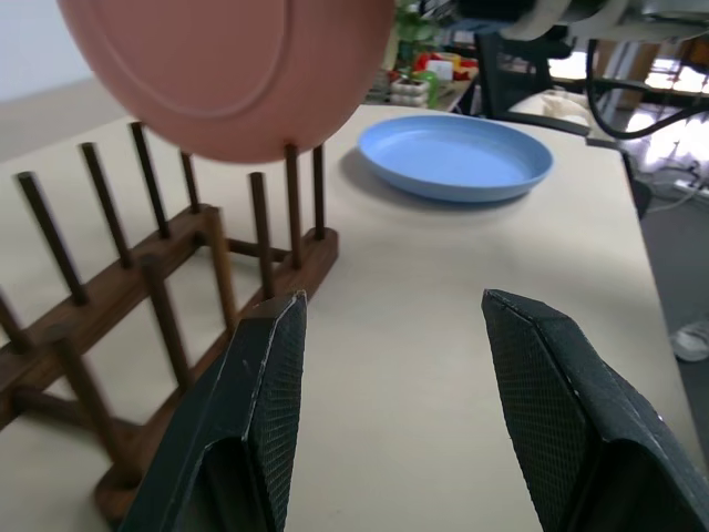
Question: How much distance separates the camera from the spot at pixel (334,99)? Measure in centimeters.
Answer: ~22.0 cm

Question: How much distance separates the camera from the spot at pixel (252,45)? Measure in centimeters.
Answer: ~20.5 cm

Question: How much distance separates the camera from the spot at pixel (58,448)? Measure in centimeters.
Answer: ~19.4 cm

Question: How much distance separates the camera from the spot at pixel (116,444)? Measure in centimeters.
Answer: ~15.4 cm

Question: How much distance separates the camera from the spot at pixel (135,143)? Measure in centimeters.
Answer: ~26.3 cm

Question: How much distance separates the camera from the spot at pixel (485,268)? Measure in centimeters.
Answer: ~31.6 cm

